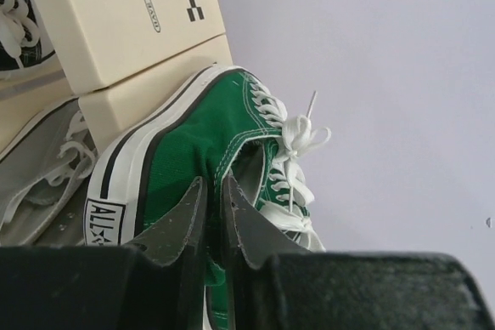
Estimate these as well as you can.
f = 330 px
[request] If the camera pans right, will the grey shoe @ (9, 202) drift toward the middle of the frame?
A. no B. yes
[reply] A.
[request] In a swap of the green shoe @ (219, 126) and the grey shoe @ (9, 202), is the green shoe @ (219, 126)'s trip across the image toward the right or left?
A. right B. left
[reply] B.
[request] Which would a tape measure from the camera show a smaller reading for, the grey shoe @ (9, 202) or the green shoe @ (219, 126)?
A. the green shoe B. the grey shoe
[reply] A.
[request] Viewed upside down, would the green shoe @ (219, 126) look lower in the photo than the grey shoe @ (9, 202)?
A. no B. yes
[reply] B.
